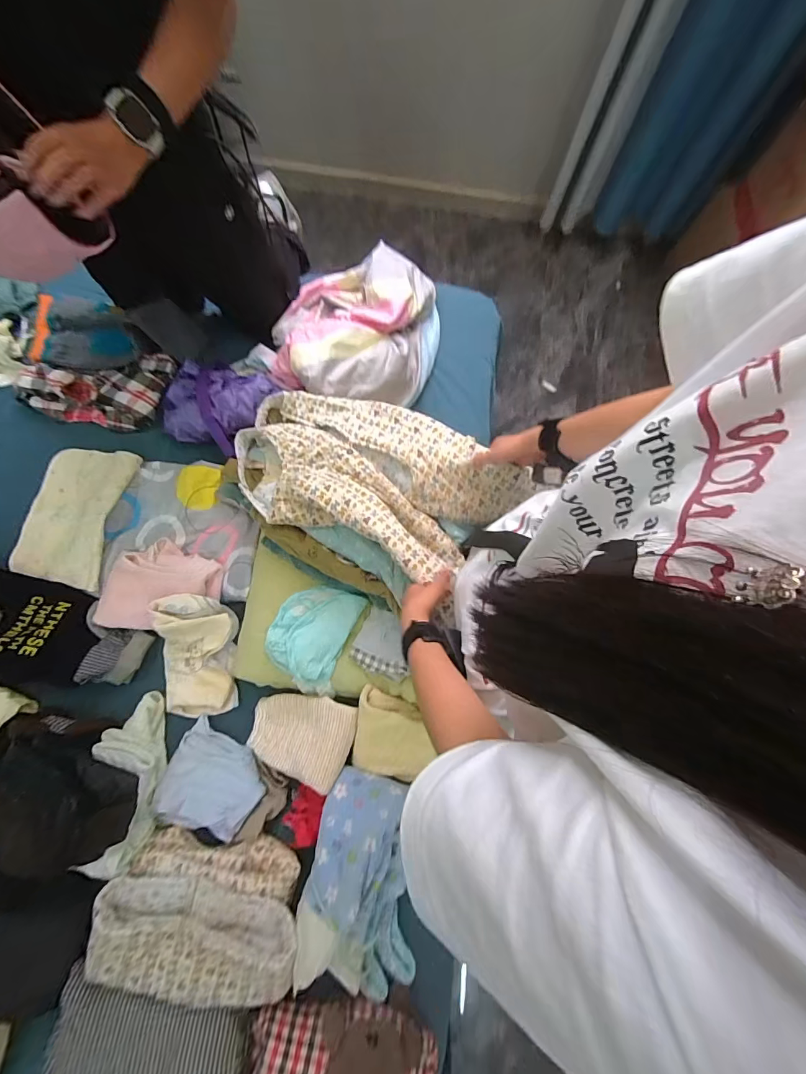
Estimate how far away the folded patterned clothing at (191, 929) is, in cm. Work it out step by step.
Edge pixels: (92, 918), (294, 918)
Real span: about 32.7 cm
Span in pixels = 294 - 92 = 202 px
Focal length: about 400 px
Distance from the camera = focal length * real span / span in pixels = 400 * 32.7 / 202 = 64.8 cm
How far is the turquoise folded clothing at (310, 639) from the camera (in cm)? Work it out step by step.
Edge pixels: (341, 589), (302, 691)
Real span: about 20.5 cm
Span in pixels = sqrt((341 - 302)^2 + (691 - 589)^2) = 109 px
Distance from the camera = focal length * real span / span in pixels = 400 * 20.5 / 109 = 75.2 cm
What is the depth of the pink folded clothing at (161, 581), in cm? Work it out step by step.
Edge pixels: (92, 622), (218, 563)
Real span: about 26.6 cm
Span in pixels = sqrt((218 - 92)^2 + (622 - 563)^2) = 139 px
Distance from the camera = focal length * real span / span in pixels = 400 * 26.6 / 139 = 76.5 cm
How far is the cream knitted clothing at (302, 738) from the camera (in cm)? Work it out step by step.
Edge pixels: (254, 717), (348, 755)
Real span: about 18.7 cm
Span in pixels = sqrt((348 - 254)^2 + (755 - 717)^2) = 101 px
Distance from the camera = focal length * real span / span in pixels = 400 * 18.7 / 101 = 74.1 cm
